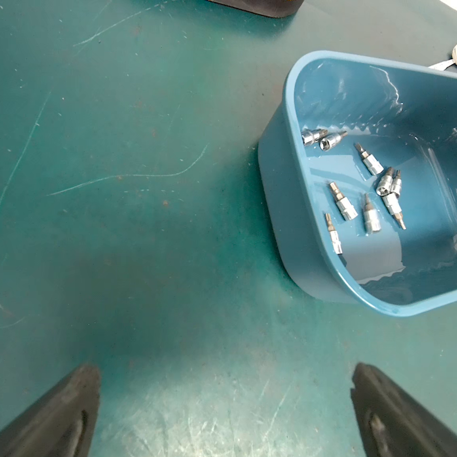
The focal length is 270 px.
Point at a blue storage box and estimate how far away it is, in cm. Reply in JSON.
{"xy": [419, 116], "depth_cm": 26.2}
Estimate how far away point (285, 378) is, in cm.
17.7
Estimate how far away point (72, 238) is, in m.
0.154
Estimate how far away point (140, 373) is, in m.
0.149
